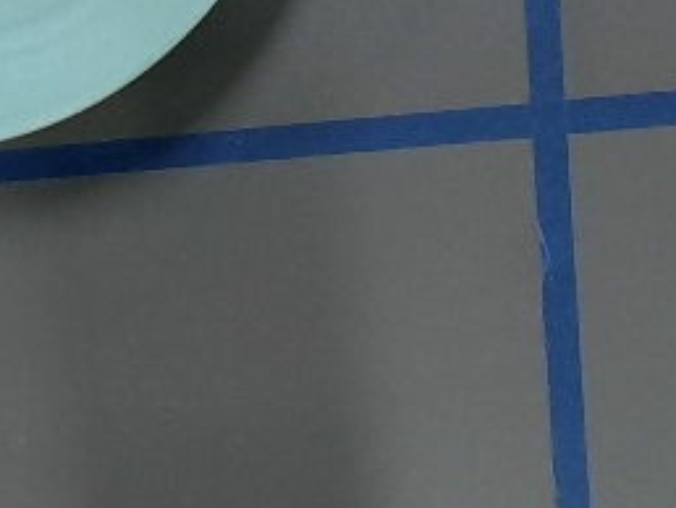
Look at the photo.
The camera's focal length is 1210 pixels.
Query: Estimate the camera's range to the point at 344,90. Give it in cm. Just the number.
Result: 36.5
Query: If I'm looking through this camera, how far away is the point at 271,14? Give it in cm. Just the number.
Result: 36.7
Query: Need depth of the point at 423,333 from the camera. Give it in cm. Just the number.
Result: 36.3
